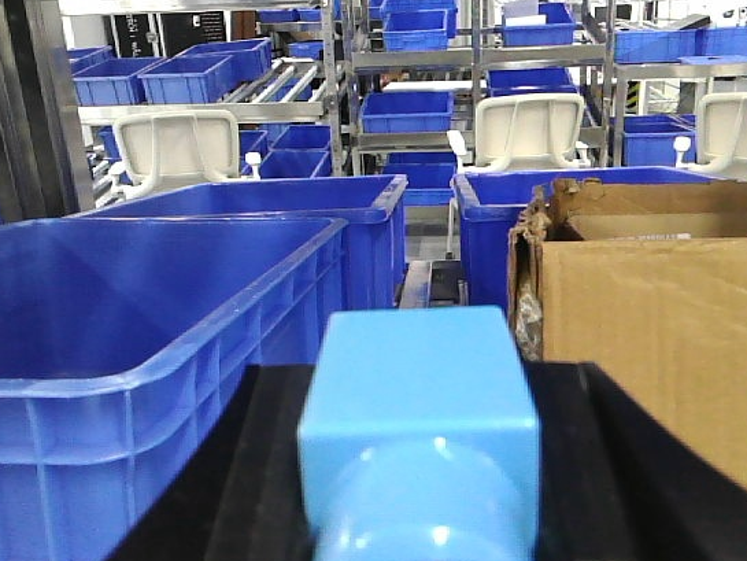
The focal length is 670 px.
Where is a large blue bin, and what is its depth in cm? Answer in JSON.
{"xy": [122, 327], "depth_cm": 67.3}
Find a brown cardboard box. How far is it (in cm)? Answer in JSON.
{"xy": [728, 333], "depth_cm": 34.1}
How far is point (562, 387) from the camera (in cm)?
10.4
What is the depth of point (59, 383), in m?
0.246
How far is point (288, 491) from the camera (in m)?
0.084
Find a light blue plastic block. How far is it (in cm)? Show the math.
Position in the image: (418, 432)
Edges: (299, 443), (539, 443)
Size in pixels = 539 - 299 = 240 px
Real size ≈ 3.0 cm
Depth = focal length * real size / size in pixels = 670 * 3.0 / 240 = 8.4 cm
